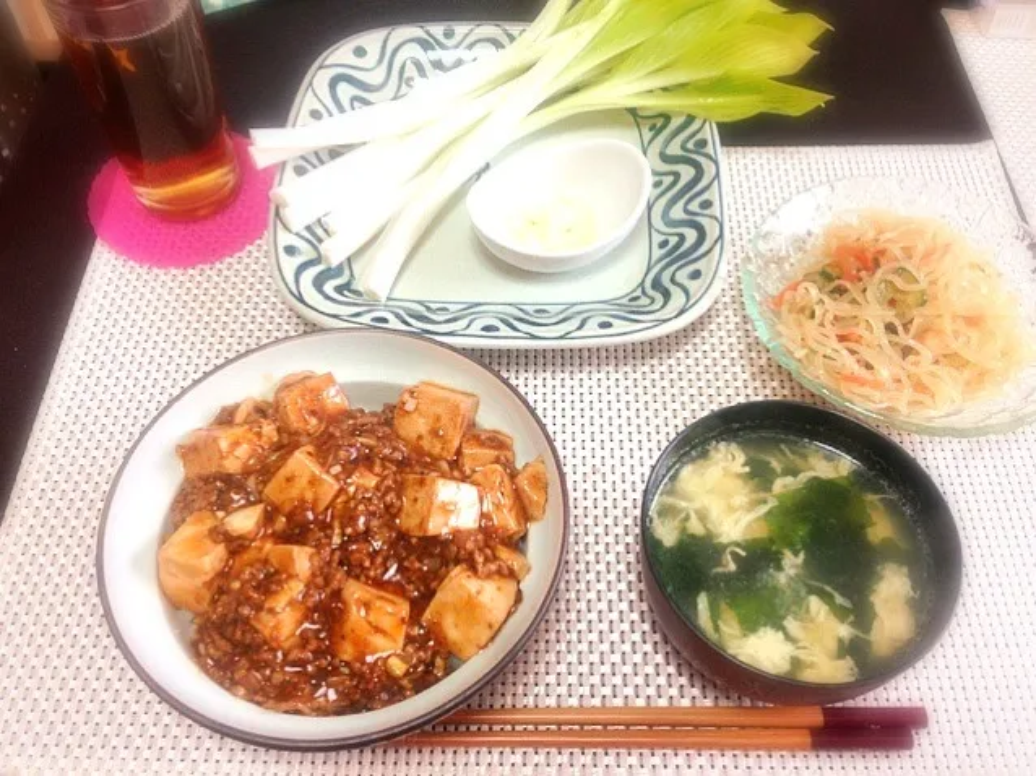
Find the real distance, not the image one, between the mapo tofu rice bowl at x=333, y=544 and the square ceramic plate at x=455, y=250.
approximately 8.4 inches
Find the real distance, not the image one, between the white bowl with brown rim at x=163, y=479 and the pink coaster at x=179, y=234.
approximately 7.3 inches
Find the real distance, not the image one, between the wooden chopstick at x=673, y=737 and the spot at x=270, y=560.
approximately 6.5 inches
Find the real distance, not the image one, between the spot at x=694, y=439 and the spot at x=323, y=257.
approximately 8.3 inches
